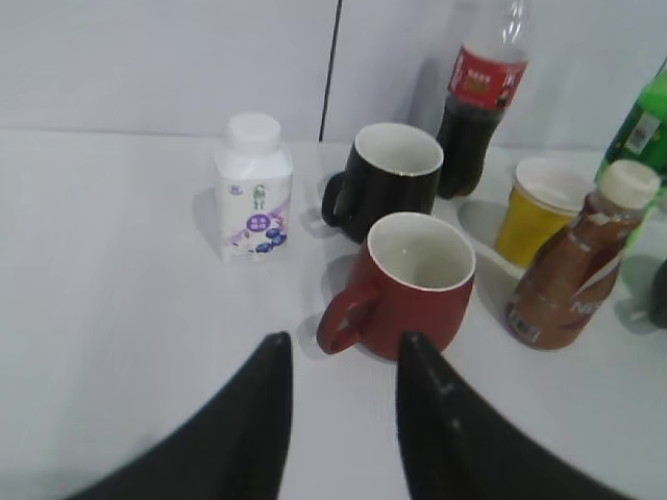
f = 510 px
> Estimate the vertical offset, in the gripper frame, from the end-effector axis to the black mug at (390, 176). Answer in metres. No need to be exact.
0.03 metres down.
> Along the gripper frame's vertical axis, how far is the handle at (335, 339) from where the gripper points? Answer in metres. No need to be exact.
0.13 metres down.
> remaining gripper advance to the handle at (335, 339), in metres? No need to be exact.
0.22 metres.
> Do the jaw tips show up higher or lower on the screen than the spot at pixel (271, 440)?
Higher.
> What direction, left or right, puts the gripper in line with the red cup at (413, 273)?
Right.
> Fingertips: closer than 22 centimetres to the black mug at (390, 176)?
No.
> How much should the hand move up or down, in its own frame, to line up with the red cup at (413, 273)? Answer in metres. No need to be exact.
0.10 metres down.
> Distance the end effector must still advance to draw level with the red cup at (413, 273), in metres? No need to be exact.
0.28 metres.
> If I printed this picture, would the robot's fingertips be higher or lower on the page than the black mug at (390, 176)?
Lower.
